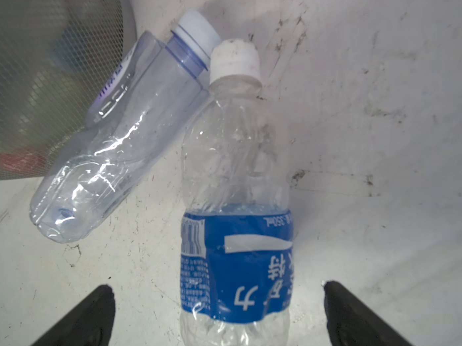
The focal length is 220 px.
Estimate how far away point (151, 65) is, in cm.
14.1
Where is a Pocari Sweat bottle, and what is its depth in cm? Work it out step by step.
Position in the image: (152, 96)
Opposite edges: (46, 236), (208, 22)
Size in pixels = √((208 - 46)² + (236 - 22)²) = 268 px
Physical size ≈ 18.0 cm
Distance from the camera = focal length · physical size / size in pixels = 220 · 18.0 / 268 = 14.8 cm
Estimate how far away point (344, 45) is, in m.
0.147
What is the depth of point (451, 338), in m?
0.128
